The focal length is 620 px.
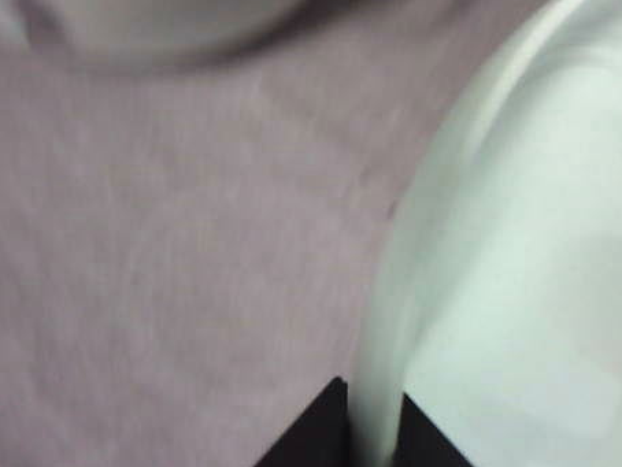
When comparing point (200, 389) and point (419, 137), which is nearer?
point (200, 389)

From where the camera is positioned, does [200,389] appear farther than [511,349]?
Yes

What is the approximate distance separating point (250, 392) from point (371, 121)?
0.16m

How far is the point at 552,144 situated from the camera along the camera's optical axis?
139mm

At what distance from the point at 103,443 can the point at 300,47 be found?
0.765 feet

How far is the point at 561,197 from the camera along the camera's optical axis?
14.5 cm

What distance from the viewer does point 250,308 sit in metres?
0.33

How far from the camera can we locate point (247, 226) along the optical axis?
335 mm

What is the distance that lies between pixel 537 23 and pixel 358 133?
0.24 metres

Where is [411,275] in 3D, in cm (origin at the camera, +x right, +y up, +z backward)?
(1.5, -0.6, -9.2)

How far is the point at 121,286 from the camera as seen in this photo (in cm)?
32.6

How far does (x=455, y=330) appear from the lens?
5.44 inches

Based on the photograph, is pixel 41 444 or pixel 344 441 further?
pixel 41 444

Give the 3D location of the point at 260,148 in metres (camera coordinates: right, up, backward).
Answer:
(-0.027, 0.046, -0.340)

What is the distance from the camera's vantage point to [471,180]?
0.432 ft

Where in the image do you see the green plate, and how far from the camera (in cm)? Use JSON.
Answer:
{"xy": [596, 278], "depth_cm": 16.0}

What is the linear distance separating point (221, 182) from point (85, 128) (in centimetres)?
7.3

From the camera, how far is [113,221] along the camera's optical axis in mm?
328
